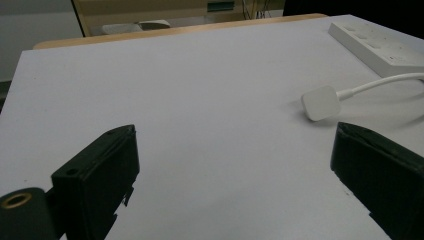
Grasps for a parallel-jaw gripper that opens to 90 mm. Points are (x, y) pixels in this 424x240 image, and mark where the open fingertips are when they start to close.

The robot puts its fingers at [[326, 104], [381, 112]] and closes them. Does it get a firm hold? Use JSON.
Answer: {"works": false, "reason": "finger_hits_object"}

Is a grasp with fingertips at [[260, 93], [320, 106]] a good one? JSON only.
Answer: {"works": false, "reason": "finger_hits_object"}

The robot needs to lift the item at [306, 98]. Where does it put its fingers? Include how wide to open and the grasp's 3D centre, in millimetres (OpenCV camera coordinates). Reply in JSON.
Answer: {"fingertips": [[292, 101], [344, 118]], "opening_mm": 62, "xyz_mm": [129, -13, 264]}

